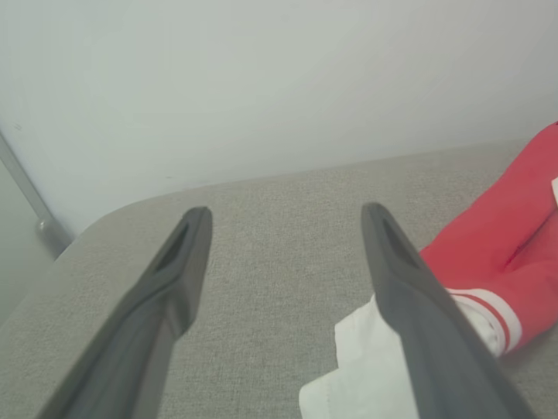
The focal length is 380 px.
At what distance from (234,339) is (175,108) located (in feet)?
1.54

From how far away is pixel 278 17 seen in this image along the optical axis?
54.0cm

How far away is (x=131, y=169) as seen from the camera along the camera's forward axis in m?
0.71

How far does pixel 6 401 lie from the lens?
28.8 cm

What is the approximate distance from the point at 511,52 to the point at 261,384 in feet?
1.90

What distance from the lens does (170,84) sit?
24.11 inches

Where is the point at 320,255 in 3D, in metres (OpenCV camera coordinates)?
(0.035, 0.039, 0.323)

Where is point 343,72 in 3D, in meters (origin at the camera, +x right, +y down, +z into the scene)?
(0.099, -0.213, 0.574)

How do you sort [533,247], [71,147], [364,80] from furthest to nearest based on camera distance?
[71,147], [364,80], [533,247]

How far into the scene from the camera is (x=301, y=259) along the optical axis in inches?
12.80

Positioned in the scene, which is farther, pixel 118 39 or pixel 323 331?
pixel 118 39

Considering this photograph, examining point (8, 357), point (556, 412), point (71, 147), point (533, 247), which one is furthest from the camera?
point (71, 147)

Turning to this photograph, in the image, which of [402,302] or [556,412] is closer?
[402,302]

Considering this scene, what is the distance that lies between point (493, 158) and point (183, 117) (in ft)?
1.56

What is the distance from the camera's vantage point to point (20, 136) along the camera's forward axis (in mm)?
697

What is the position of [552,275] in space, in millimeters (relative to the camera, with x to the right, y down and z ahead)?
(151, 37, 199)

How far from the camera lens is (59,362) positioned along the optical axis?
0.987ft

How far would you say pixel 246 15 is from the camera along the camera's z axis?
0.54m

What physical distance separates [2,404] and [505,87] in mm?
706

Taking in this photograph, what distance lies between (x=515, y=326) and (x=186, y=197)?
40.1 centimetres

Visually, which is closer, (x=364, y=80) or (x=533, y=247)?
(x=533, y=247)

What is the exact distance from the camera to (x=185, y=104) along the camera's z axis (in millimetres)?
630

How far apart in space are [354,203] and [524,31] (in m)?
0.41
